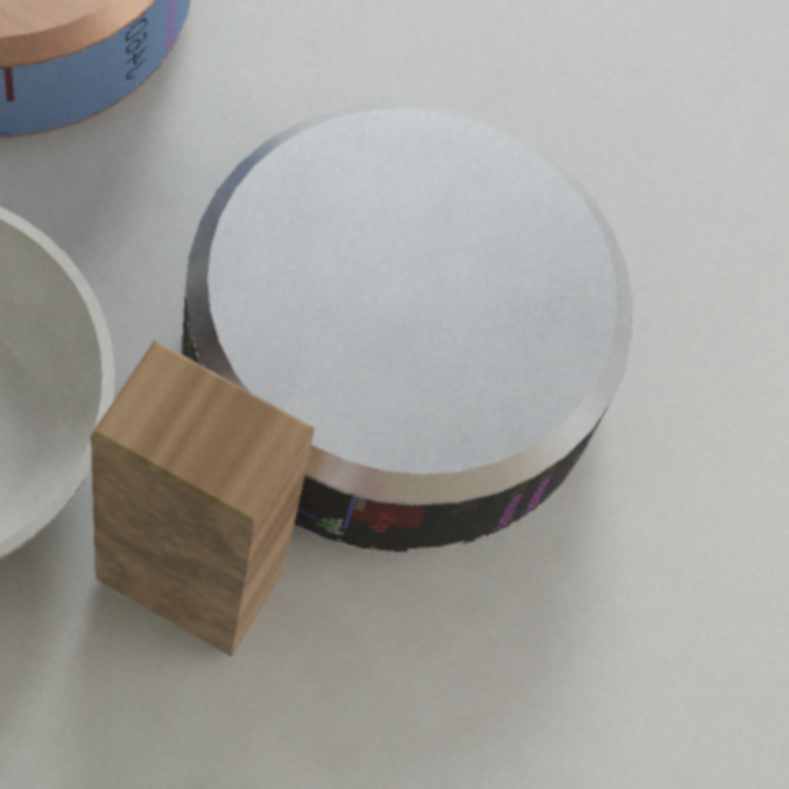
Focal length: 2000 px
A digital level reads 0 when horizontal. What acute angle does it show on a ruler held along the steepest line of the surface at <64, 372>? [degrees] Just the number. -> 51
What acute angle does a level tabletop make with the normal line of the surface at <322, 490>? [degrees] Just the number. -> 1
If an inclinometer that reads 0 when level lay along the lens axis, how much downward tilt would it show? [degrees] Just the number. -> 65
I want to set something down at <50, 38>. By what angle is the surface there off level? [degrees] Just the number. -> 44
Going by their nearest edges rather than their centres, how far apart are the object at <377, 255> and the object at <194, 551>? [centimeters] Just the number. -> 0.8
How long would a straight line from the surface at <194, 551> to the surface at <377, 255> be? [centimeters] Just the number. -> 7.3
